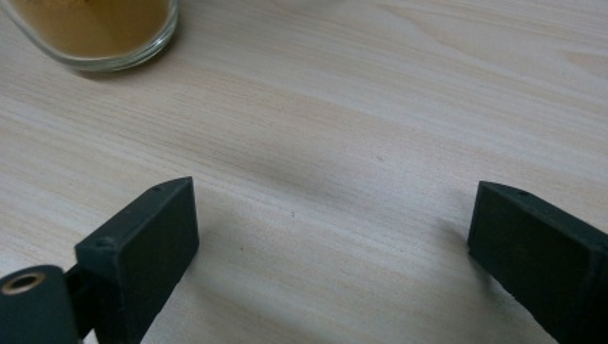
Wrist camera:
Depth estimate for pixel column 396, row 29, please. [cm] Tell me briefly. Pixel column 396, row 29 has a depth from the camera of 19.1 cm.
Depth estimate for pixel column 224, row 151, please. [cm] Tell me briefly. Pixel column 224, row 151 has a depth from the camera of 15.0 cm.
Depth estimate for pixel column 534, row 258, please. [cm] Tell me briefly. Pixel column 534, row 258 has a depth from the camera of 7.4 cm.
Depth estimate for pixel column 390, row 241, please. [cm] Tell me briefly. Pixel column 390, row 241 has a depth from the camera of 12.9 cm.
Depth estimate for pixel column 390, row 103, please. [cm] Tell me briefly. Pixel column 390, row 103 has a depth from the camera of 16.4 cm.
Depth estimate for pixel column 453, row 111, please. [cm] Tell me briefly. Pixel column 453, row 111 has a depth from the camera of 16.2 cm.
